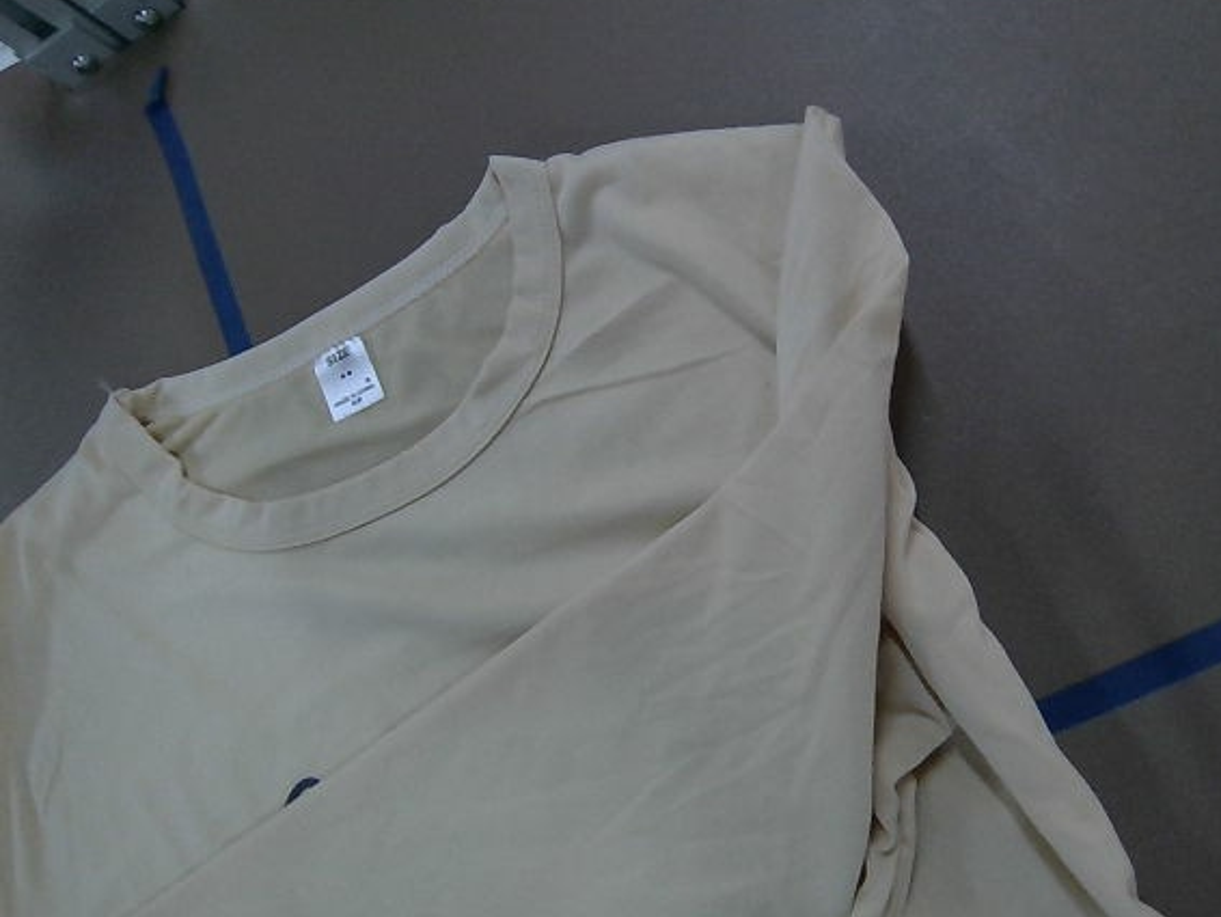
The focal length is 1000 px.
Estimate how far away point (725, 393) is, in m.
0.310
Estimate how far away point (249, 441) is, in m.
0.362
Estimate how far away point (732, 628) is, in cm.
29.1
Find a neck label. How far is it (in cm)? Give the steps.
Location: (346, 385)
Edge pixels: (319, 390), (373, 367)
Apparent size = √((373 - 319)² + (390 - 367)²) = 59 px
Actual size ≈ 2.2 cm
Distance = focal length × actual size / apparent size = 1000 × 2.2 / 59 = 37.3 cm
